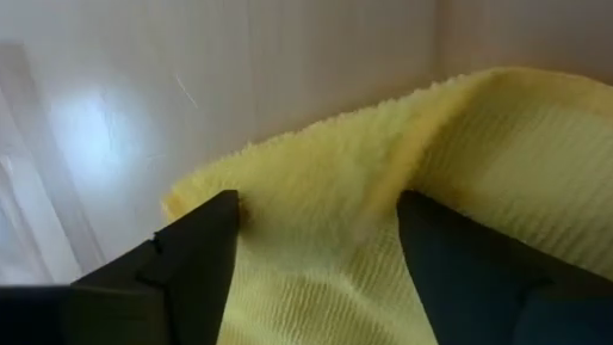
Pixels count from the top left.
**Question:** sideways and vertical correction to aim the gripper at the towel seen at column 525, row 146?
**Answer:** right 4.3 cm / up 2.5 cm

